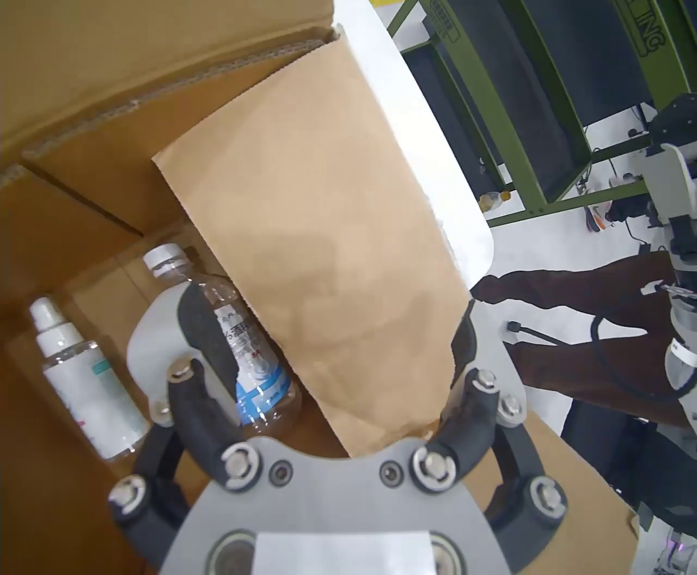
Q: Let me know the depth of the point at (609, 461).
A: About 792 millimeters.
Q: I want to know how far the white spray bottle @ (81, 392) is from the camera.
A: About 182 millimeters.
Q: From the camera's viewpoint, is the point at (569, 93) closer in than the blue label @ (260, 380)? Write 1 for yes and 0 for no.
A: 0
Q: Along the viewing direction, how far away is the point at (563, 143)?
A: About 792 millimeters.
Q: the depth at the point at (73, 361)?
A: About 181 millimeters.
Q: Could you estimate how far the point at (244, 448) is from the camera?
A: About 60 millimeters.
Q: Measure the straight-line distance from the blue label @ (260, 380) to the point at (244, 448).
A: About 158 millimeters.
